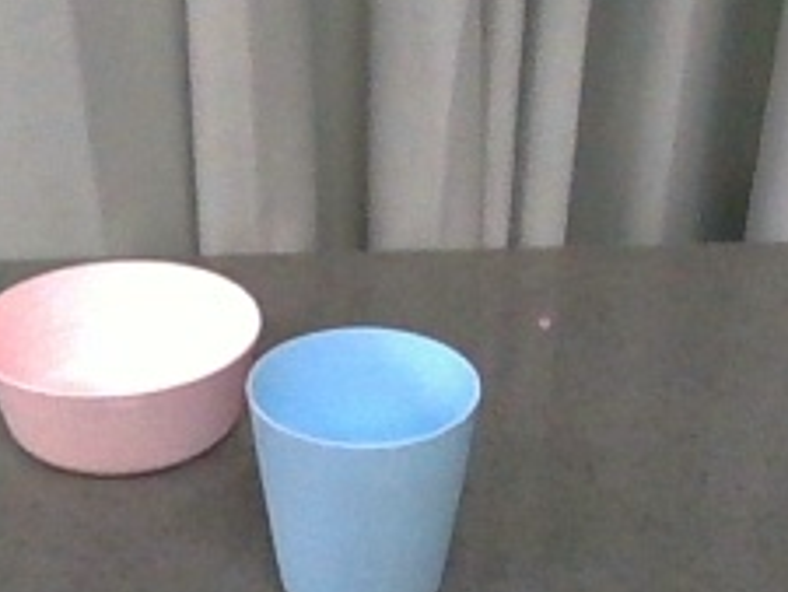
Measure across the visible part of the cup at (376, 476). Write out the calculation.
Real size ≈ 6.5 cm
Edges: (264, 476), (464, 476)
Size in pixels = 464 - 264 = 200 px
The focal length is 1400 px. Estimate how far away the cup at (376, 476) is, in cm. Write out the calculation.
Distance from the camera = focal length · real size / size in pixels = 1400 · 6.5 / 200 = 45.5 cm
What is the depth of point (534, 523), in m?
0.536
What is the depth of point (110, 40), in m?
0.685
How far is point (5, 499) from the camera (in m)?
0.551
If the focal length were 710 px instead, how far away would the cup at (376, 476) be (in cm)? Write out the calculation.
Distance from the camera = focal length · real size / size in pixels = 710 · 6.5 / 200 = 23.1 cm
